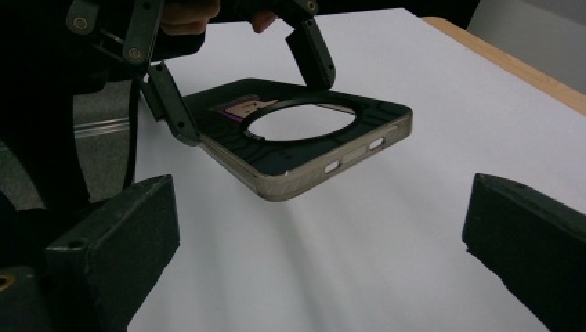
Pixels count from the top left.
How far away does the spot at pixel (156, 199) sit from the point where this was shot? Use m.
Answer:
0.078
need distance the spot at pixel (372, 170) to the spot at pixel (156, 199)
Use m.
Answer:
0.234
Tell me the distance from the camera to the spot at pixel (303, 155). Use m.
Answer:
0.111
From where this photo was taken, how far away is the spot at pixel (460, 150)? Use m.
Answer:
0.308
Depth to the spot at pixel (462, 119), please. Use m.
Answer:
0.346
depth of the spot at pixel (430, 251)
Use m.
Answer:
0.224
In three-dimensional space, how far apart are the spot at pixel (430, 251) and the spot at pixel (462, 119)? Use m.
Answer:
0.193
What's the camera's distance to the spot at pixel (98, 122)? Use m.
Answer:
1.332
